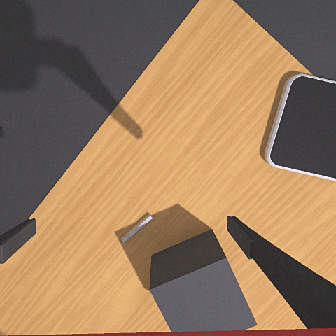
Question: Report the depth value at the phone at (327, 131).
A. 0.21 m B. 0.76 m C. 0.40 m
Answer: A

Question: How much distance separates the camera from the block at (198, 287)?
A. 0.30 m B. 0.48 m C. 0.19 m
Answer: C

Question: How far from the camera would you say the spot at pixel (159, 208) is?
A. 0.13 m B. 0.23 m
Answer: B

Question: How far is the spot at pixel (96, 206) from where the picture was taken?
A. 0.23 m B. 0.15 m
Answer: A

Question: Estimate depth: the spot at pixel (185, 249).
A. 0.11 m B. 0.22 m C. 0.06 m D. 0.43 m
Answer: B

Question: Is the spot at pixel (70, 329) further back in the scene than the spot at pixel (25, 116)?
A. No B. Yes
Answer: B

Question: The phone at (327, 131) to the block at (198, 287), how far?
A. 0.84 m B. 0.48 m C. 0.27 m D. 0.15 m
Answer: D

